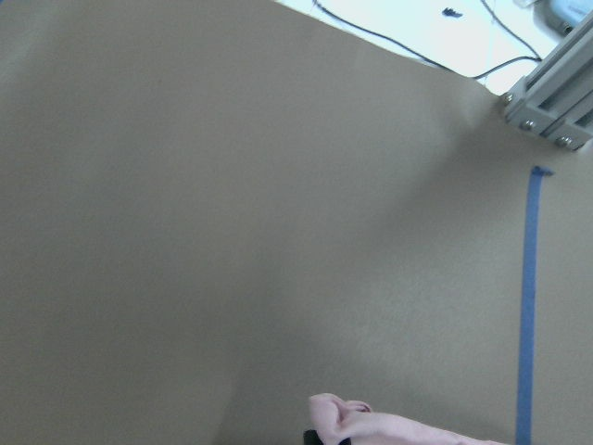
> Depth estimate for the spot at pixel [574, 353], please. (in cm) Answer in a sentence.
Relative to the camera, the spot at pixel [574, 353] sits at a depth of 27.0 cm.
> please estimate depth for the spot at pixel [70, 100]
(in cm) Answer in a sentence.
The estimated depth of the spot at pixel [70, 100] from the camera is 26.5 cm.
> The spot at pixel [562, 216] nearer to the lens than the spot at pixel [473, 287]? Reply YES or NO.
NO.
> Which is closer to the camera if you compare the spot at pixel [59, 281] and the spot at pixel [579, 214]? Answer in a sentence.
Weighing the spot at pixel [59, 281] against the spot at pixel [579, 214] for camera distance, the nearer is the spot at pixel [59, 281].
> What is the distance between the camera and the spot at pixel [117, 406] in cm? Answer in a sentence.
The range from the camera to the spot at pixel [117, 406] is 20.0 cm.
> Estimate, in the real 3D scene, the distance from the spot at pixel [579, 214] to the spot at pixel [117, 406]. (in cm) Answer in a sentence.
The direct distance between the spot at pixel [579, 214] and the spot at pixel [117, 406] works out to 33.2 cm.
